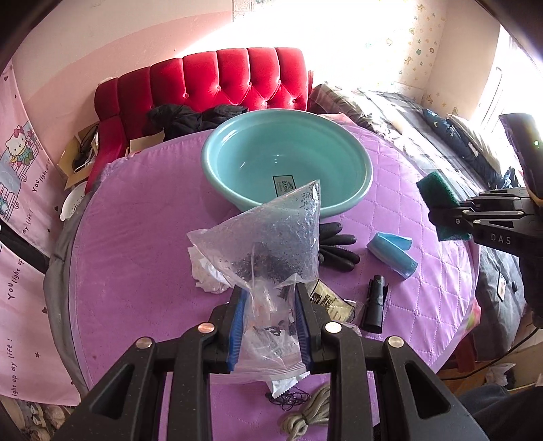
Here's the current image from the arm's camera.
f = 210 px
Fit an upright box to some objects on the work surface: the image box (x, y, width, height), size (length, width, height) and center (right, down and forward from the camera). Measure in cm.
- black cylindrical flashlight: [360, 275, 28, 59]; [7.9, 3.3, 4.0]; [14.8, 12.2, 26.1] cm
- light blue folded case: [367, 232, 51, 47]; [9.4, 5.8, 5.7]; [20.2, 5.2, 30.6] cm

